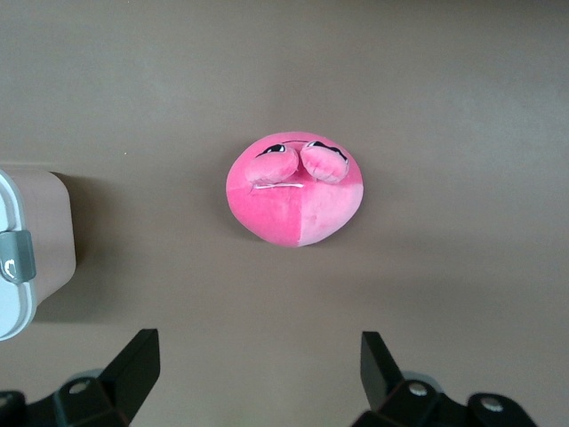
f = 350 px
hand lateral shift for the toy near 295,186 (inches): right: 0.9
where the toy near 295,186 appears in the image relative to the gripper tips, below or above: above
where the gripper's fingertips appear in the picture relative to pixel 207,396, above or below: above
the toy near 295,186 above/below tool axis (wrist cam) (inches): up: 2.6
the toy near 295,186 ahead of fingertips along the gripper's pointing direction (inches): 9.7
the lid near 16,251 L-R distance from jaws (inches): left: 12.3
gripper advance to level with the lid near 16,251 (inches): 9.8
